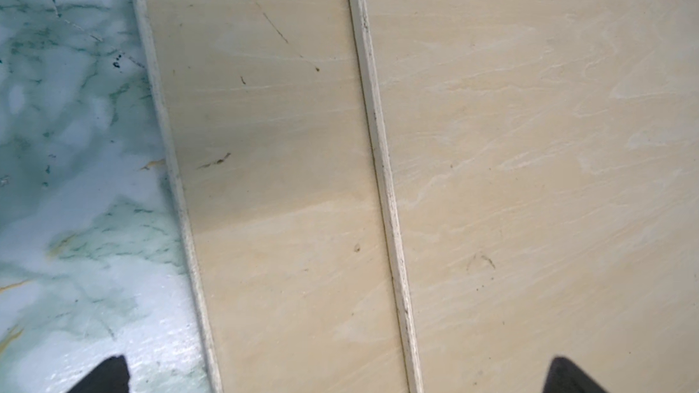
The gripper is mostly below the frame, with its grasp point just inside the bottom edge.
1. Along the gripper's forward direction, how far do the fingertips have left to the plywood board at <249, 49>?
95 mm
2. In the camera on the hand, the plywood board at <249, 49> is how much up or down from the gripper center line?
Up by 44 mm
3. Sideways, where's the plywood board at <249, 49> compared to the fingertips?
Left by 29 mm
